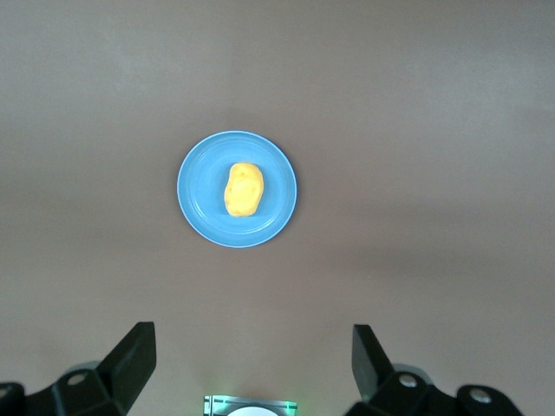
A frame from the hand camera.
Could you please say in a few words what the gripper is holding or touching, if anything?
Nothing, it's empty

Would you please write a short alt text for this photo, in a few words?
Yellow lump on a blue plate

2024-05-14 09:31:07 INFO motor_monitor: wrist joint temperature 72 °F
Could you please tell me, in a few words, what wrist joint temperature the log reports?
72 °F

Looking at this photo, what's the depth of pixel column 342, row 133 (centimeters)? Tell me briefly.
Roughly 55.5 cm.

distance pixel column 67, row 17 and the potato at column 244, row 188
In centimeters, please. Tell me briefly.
Best guess: 37.8 cm.

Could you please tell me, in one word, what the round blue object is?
Plate

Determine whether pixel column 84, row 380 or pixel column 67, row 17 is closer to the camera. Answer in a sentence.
Pixel column 84, row 380 is in front.

